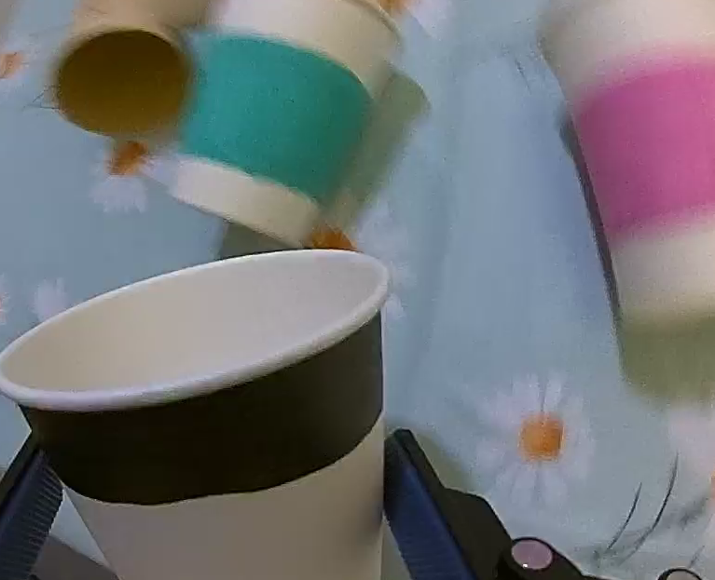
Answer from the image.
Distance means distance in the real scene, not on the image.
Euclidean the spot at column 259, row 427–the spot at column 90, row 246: 0.233 meters.
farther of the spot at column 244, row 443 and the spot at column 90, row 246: The spot at column 90, row 246.
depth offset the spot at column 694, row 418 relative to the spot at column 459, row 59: -0.062 meters.
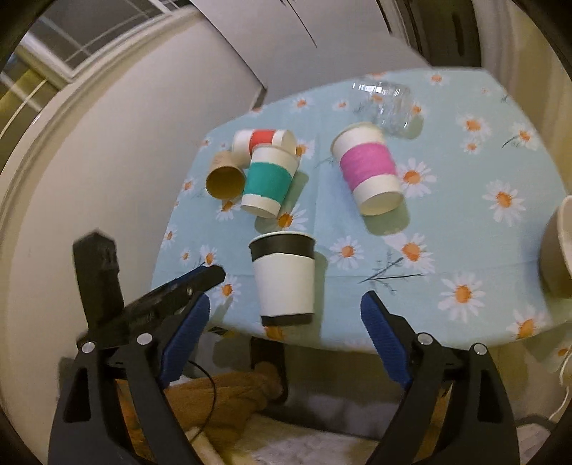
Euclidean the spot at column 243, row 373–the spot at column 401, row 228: 0.512 meters.
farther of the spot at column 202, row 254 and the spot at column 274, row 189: The spot at column 202, row 254.
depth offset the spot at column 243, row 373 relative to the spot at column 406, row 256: 0.283 meters.
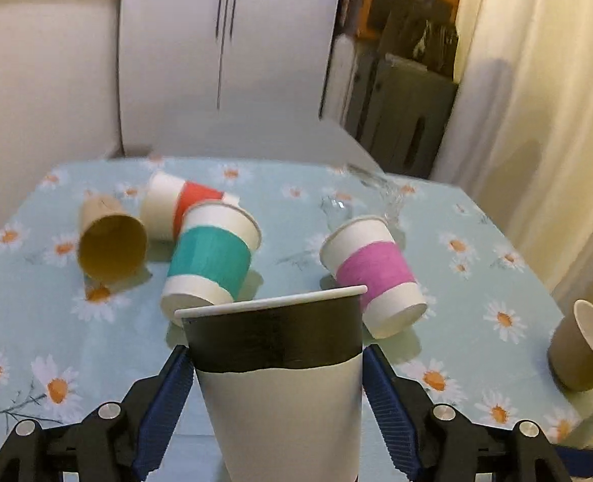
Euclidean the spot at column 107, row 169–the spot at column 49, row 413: 0.393 meters.
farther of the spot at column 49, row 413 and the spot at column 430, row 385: The spot at column 430, row 385.
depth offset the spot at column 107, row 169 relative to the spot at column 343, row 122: -0.865 meters.
